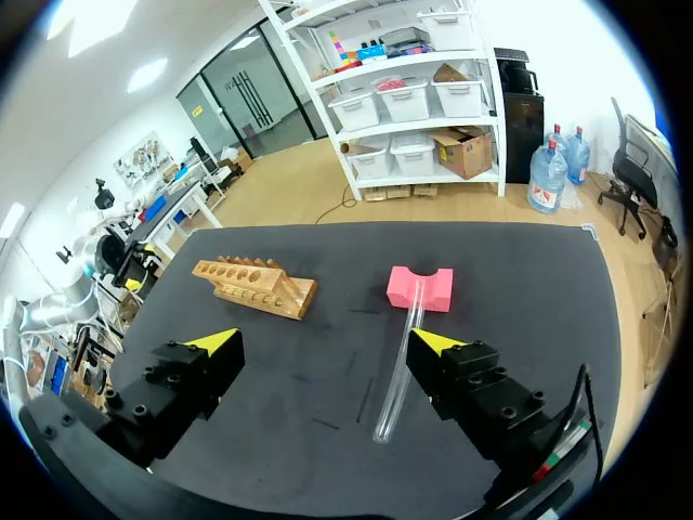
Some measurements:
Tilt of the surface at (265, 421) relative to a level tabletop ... 0 degrees
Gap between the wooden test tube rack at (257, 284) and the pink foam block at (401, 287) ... 12.3 centimetres
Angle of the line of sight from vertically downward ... 44 degrees
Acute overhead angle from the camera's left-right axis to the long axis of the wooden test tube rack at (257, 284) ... 17 degrees
